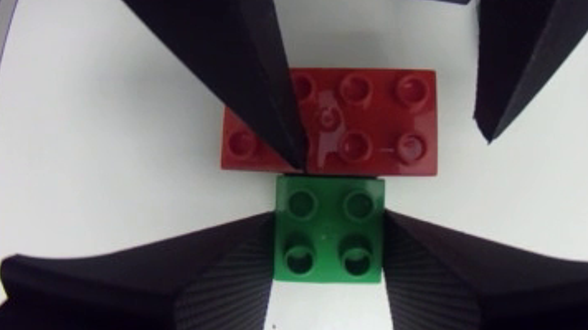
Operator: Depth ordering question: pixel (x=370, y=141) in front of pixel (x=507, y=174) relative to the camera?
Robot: yep
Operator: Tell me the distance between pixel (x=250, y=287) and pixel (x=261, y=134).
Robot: 3.4 centimeters
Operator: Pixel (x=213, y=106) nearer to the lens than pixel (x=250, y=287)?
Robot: nope
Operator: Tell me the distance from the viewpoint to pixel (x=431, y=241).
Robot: 6.6 centimeters
